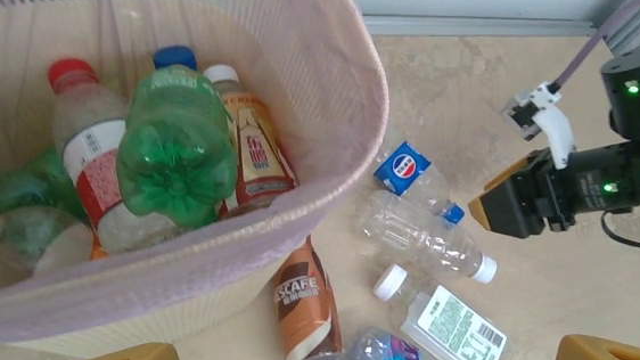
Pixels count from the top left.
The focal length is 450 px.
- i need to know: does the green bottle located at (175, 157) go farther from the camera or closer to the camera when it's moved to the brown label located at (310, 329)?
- Farther.
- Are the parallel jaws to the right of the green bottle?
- Yes.
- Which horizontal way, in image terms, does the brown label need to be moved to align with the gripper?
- Right.
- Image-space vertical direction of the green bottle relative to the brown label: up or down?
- Up.
